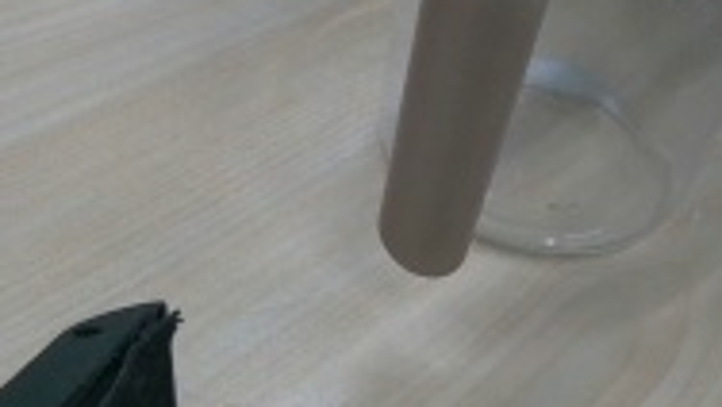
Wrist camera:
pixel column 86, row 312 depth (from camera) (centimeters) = 17
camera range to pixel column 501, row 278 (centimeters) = 19
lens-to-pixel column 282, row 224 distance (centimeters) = 19
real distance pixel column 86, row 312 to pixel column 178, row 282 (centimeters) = 2
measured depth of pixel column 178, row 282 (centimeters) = 18
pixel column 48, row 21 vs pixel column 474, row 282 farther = pixel column 48, row 21
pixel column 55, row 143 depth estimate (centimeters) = 20
